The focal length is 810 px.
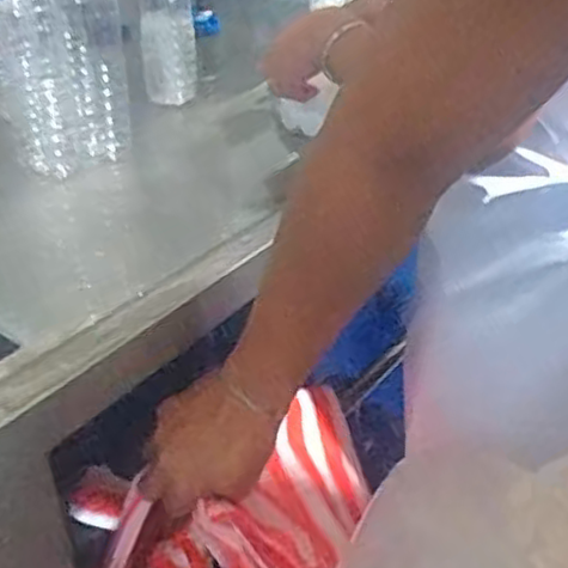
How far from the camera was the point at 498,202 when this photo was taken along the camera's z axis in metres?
0.68

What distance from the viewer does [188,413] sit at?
0.63 meters

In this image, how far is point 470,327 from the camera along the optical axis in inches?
29.03

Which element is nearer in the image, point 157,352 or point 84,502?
point 157,352

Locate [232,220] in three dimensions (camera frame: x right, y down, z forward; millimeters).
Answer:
(-46, -57, 729)

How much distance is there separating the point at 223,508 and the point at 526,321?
302mm

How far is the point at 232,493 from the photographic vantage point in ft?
2.12

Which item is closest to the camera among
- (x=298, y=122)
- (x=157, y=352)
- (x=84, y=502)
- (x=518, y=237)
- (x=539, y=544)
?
(x=539, y=544)

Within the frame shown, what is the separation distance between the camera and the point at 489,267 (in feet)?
2.32

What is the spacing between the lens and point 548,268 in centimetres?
68.4

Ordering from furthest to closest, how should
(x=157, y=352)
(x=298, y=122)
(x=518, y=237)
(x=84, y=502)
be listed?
1. (x=84, y=502)
2. (x=298, y=122)
3. (x=518, y=237)
4. (x=157, y=352)

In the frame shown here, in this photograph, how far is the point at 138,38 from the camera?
95.3 cm

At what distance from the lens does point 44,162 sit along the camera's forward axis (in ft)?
2.73

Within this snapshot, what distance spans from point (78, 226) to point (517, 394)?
0.43m

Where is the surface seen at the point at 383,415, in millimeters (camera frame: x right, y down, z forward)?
(145, 191, 1208)

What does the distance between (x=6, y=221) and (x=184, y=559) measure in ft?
1.19

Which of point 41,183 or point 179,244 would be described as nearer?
point 179,244

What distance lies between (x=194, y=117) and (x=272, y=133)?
0.386ft

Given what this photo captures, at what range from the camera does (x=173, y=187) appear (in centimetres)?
85.4

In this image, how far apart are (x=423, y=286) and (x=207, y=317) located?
22.2cm

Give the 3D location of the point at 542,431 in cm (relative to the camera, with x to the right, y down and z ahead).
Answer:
(23.1, 13.1, 74.1)

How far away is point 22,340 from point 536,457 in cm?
45.9

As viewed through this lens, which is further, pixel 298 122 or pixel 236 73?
pixel 236 73
